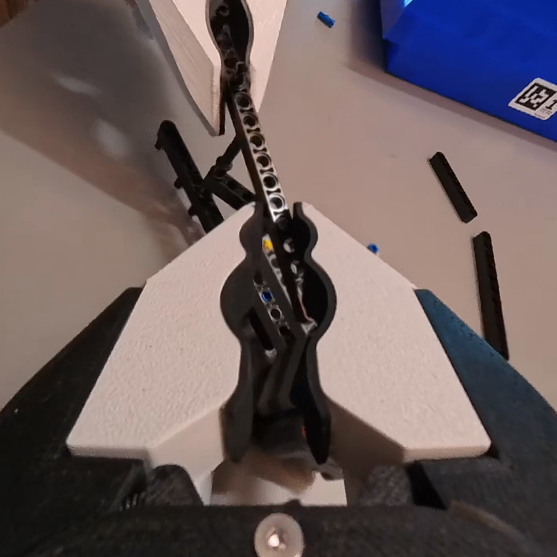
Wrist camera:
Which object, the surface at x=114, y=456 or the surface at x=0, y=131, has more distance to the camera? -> surface at x=0, y=131
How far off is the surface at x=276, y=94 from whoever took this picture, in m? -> 0.274
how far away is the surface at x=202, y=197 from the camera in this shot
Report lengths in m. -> 0.184
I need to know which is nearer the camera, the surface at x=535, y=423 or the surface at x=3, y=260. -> surface at x=535, y=423
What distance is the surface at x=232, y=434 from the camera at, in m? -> 0.076
